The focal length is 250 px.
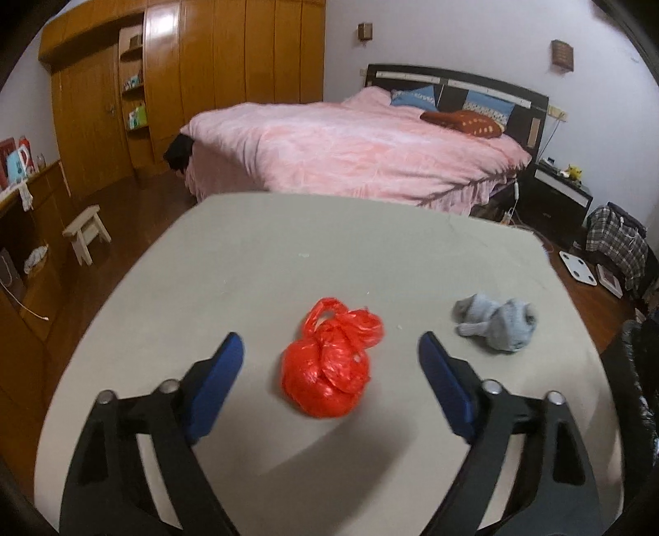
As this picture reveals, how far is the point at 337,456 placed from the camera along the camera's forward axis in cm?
12.5

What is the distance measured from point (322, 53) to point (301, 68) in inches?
16.82

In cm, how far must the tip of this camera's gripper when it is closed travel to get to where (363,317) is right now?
4.8

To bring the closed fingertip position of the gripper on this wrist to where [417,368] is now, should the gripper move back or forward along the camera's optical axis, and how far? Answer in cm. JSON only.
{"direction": "forward", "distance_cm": 4.2}

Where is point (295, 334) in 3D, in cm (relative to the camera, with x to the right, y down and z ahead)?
(-2.9, 5.0, 19.6)

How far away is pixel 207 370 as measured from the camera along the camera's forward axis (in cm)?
7.9

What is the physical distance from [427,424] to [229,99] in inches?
127.58

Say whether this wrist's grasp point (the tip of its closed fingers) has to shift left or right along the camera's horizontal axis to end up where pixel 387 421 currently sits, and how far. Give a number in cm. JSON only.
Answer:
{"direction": "right", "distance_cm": 3.7}

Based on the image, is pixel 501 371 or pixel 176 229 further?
pixel 176 229

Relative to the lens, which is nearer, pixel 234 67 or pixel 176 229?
pixel 176 229

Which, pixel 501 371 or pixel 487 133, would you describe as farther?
pixel 487 133

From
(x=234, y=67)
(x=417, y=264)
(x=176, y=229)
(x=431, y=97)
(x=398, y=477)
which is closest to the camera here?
(x=398, y=477)

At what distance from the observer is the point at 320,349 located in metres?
0.144

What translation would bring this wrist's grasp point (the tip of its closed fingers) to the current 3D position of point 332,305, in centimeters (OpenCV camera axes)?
(0.1, -0.9, 5.6)

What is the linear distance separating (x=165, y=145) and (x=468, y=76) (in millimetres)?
3116

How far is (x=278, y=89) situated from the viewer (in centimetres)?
257.8

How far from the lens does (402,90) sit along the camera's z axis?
2052mm

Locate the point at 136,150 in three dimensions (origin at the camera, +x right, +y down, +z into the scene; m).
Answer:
(-2.248, -1.389, 2.024)

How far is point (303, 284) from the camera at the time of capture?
0.239m

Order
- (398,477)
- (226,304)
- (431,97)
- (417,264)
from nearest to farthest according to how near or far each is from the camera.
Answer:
1. (398,477)
2. (226,304)
3. (417,264)
4. (431,97)

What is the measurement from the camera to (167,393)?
2.43 inches

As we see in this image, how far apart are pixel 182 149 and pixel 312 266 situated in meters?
1.516

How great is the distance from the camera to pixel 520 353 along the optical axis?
17.4cm

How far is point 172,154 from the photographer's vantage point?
1.276 metres

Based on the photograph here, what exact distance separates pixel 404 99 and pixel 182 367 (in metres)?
2.406

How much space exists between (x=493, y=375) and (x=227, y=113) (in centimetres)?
166.3

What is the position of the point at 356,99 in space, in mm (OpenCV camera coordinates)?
(243, -1647, 2041)
